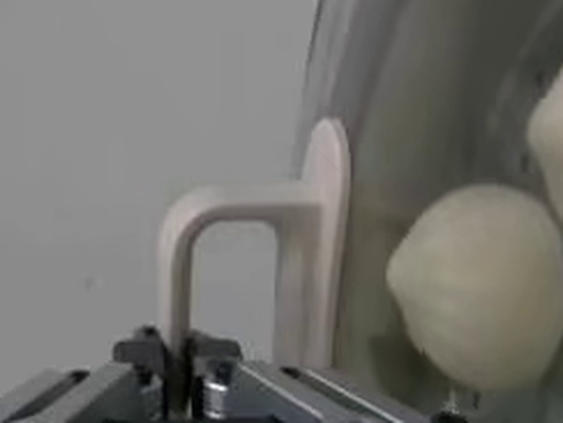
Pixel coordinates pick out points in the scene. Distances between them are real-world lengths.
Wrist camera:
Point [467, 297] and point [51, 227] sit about 12 in from each other.
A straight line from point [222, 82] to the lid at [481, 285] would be 10 in long.
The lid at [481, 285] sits 11 in from the camera.
